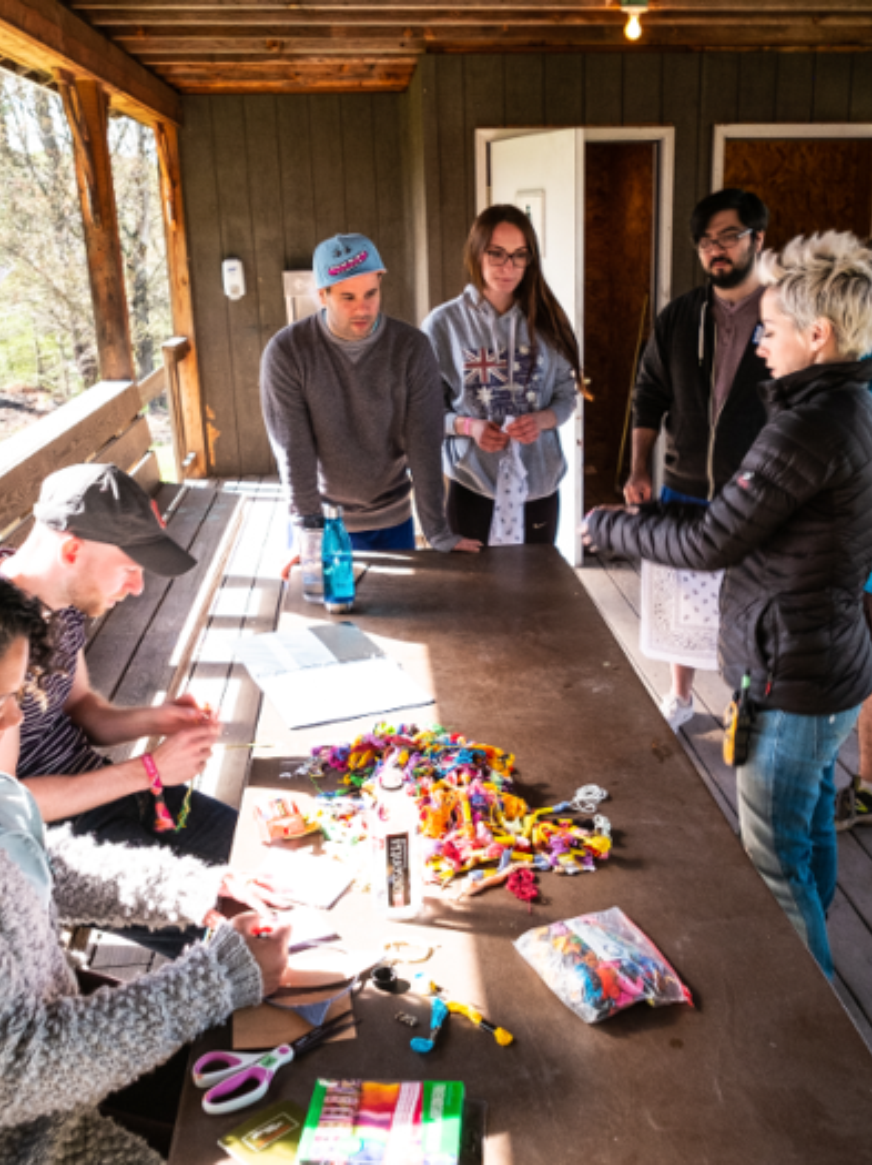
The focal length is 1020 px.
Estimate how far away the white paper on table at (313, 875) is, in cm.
142.1
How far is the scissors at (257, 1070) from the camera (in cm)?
108.9
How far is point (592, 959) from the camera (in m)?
1.198
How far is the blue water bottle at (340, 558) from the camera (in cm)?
235.7
